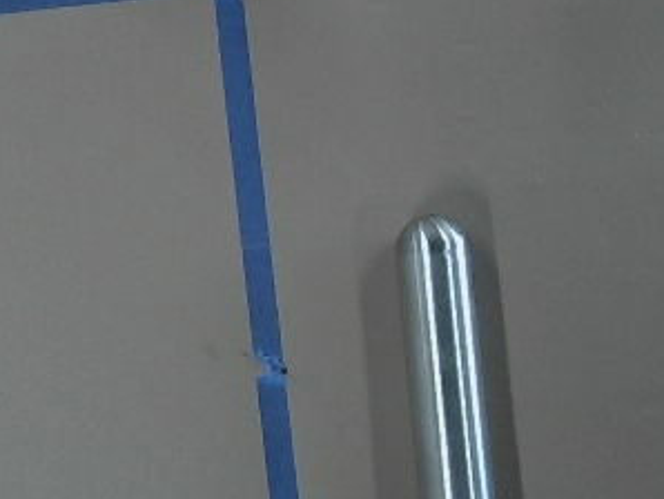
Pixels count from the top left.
please estimate depth for point (x=495, y=232) 14.2 inches.
So how far away from us is point (x=328, y=214) in this picture? 14.1 inches.
Report the depth value at point (x=250, y=94). 14.0 inches.
